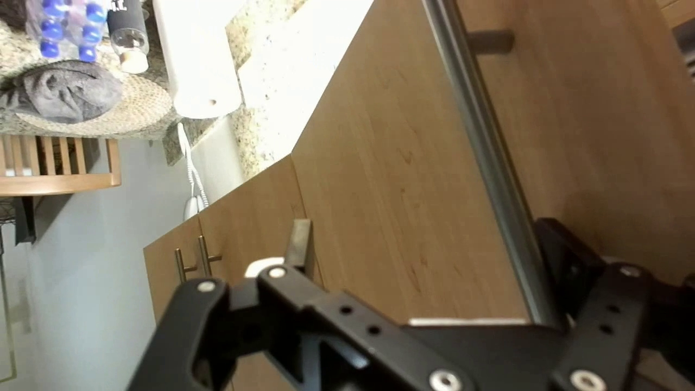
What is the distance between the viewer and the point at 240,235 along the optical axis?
605mm

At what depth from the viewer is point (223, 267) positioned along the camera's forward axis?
642 mm

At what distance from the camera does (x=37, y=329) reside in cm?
352.6

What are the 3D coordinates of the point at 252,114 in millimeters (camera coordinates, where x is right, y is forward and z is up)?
(-266, 1087, 223)

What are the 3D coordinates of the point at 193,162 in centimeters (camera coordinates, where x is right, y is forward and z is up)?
(-54.2, 138.3, 11.8)

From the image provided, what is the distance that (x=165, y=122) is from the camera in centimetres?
136.8

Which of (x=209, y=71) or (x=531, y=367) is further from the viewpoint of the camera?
(x=209, y=71)

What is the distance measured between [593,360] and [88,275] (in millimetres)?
2914

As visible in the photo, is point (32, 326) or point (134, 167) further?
point (32, 326)

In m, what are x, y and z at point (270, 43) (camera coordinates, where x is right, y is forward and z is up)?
(-0.199, 0.998, 0.384)

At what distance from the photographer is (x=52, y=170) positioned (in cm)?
150.7

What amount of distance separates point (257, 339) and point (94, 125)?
134.6 centimetres

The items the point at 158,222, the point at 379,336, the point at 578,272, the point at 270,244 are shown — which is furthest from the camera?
the point at 158,222

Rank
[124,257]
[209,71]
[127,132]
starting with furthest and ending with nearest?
1. [124,257]
2. [127,132]
3. [209,71]

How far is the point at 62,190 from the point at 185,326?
5.555 feet

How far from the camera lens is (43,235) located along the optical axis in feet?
10.608

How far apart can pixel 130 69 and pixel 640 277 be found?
0.976 metres

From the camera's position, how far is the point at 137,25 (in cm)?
84.1

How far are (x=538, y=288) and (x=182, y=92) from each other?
3.045 feet

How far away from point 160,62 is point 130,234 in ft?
3.649

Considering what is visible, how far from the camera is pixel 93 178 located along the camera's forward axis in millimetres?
1525

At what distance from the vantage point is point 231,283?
0.627 meters

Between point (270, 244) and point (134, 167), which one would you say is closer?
point (270, 244)
